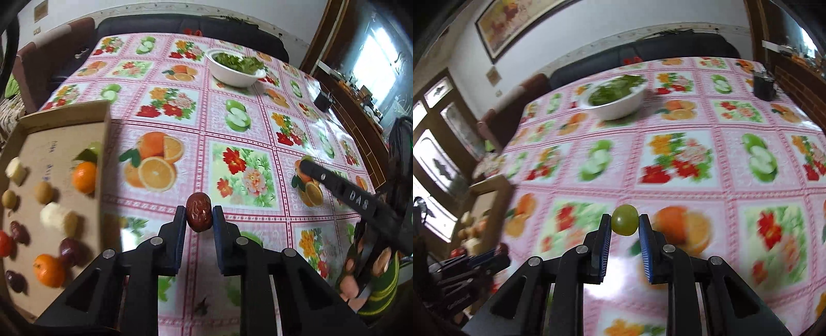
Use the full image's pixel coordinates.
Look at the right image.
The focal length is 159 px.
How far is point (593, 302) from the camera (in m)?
0.120
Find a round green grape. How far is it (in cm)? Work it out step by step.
Pixel: (624, 219)
Edge pixels: (625, 204), (625, 236)
Apparent span = 236 - 204 = 32 px
Real span ≈ 2.5 cm
Distance = focal length × real span / apparent span = 159 × 2.5 / 32 = 12.4 cm
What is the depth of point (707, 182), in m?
0.166
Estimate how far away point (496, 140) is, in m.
1.021
